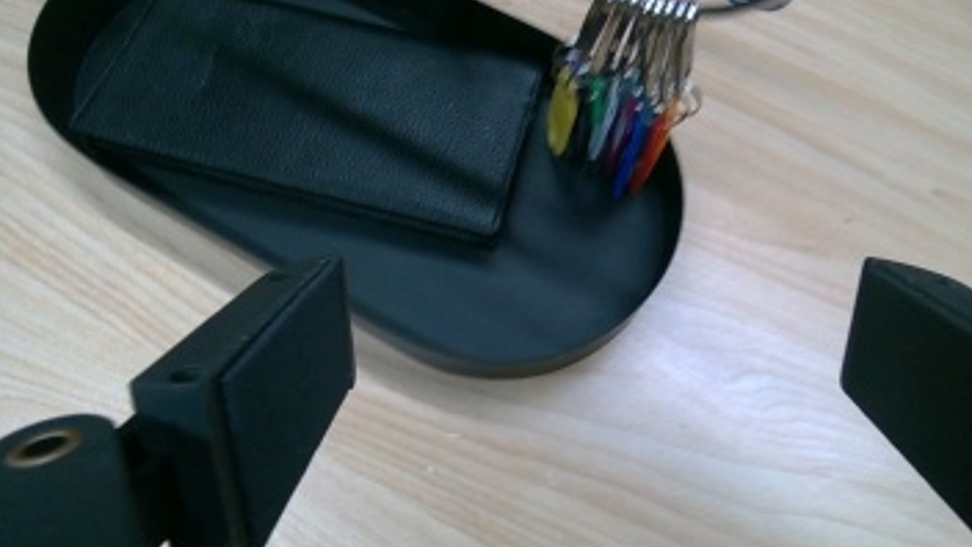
Input: Report the depth value at the black wallet located at 327,109.
A) 0.12 m B) 0.18 m C) 0.08 m D) 0.26 m
Output: D
Input: How long would the black wallet located at 327,109 be if I held it up to a ruler?
A) 0.11 m B) 0.32 m C) 0.18 m D) 0.56 m
Output: C
